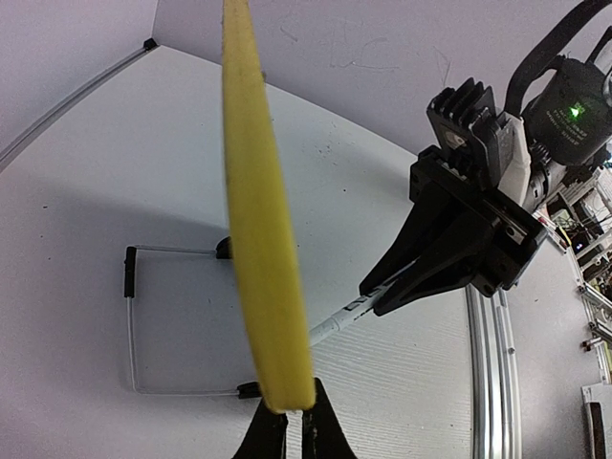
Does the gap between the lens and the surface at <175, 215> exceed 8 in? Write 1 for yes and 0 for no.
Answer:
1
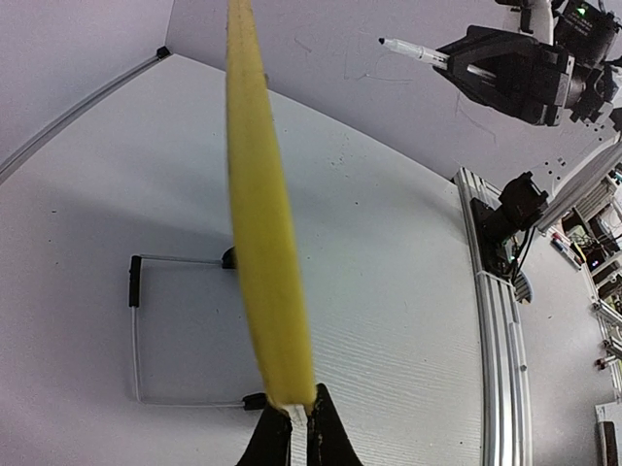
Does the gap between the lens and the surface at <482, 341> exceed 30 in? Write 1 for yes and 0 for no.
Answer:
0
